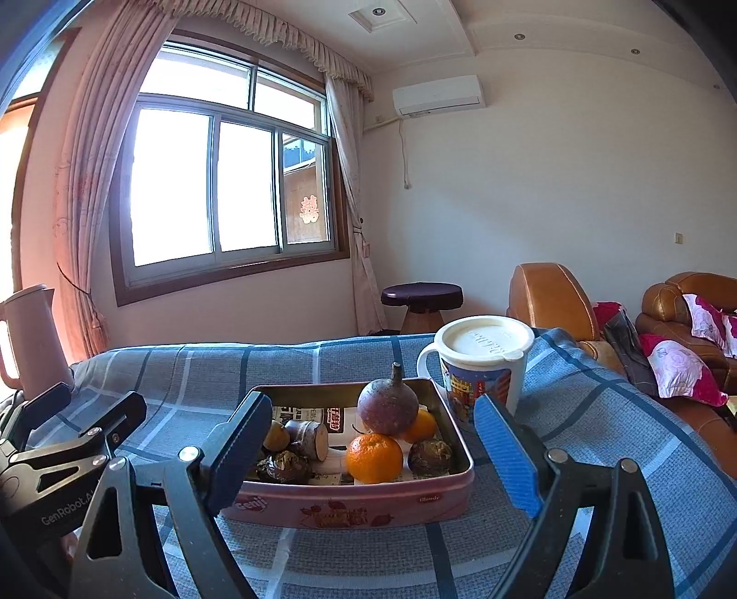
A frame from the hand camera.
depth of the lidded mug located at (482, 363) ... 0.219 m
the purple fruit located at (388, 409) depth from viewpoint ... 0.219 m
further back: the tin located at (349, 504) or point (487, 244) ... Point (487, 244)
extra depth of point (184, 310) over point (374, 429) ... 0.949 m
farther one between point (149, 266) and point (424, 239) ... Point (424, 239)
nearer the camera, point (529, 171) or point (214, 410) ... Point (214, 410)
